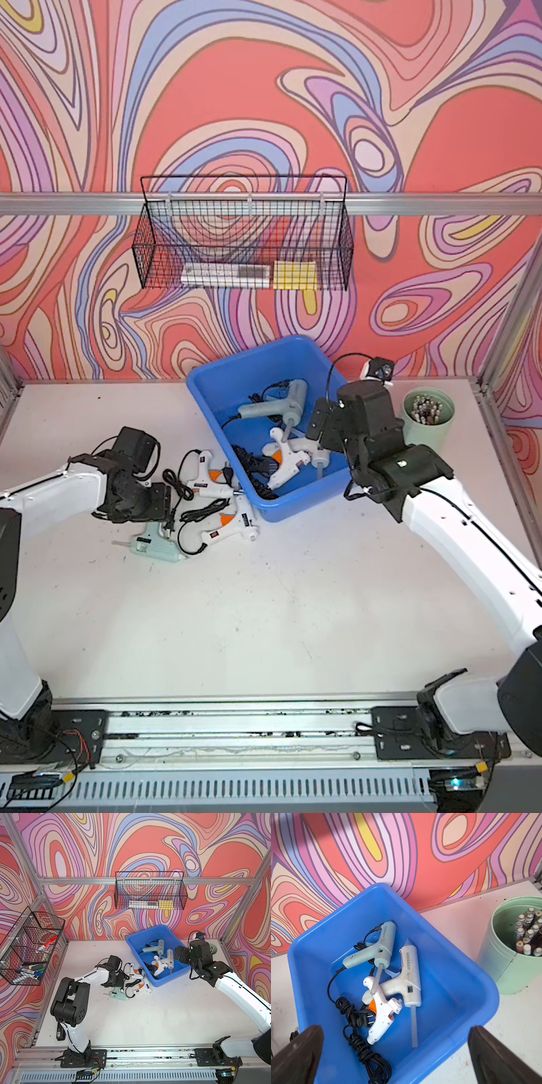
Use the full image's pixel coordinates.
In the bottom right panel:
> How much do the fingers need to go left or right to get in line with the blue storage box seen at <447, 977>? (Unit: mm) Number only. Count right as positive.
107
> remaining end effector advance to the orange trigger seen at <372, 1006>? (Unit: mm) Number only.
195
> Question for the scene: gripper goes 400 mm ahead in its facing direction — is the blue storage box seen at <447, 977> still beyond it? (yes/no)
No
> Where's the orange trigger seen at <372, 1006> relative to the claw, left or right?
left
